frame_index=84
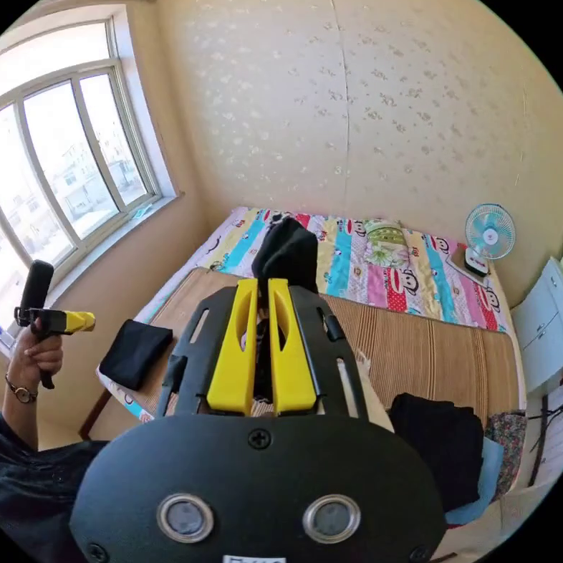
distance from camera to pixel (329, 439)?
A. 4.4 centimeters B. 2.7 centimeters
A

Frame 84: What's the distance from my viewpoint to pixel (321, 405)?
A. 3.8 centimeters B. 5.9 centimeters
B

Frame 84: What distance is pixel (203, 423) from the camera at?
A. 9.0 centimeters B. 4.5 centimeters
B

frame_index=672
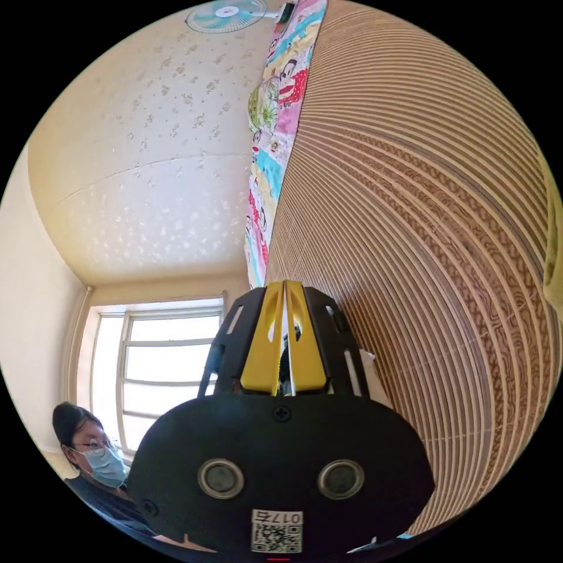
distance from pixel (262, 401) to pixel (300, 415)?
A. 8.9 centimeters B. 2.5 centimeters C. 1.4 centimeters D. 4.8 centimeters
C

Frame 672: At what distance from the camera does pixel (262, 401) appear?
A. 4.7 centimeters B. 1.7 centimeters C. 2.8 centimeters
A

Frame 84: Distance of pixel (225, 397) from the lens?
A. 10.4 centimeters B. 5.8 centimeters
B

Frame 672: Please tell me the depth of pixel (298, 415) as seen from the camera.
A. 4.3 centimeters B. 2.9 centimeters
A

